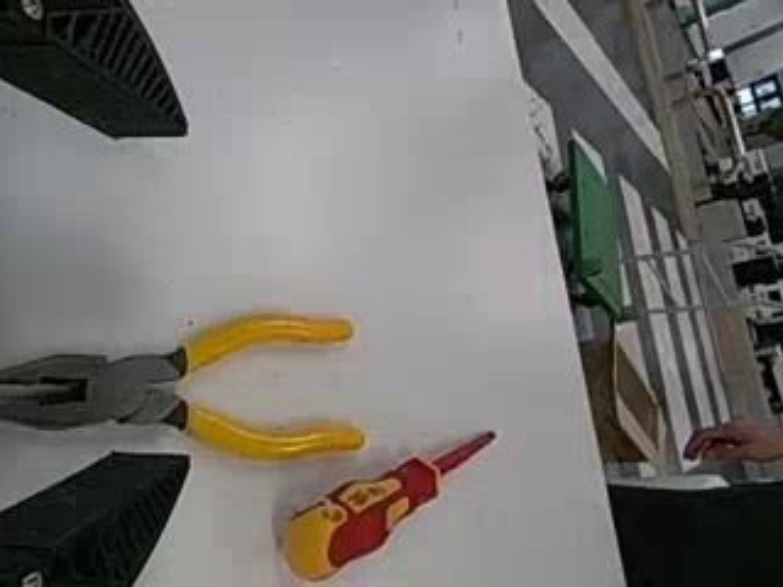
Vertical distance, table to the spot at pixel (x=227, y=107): 0 inches.
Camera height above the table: 8 inches.
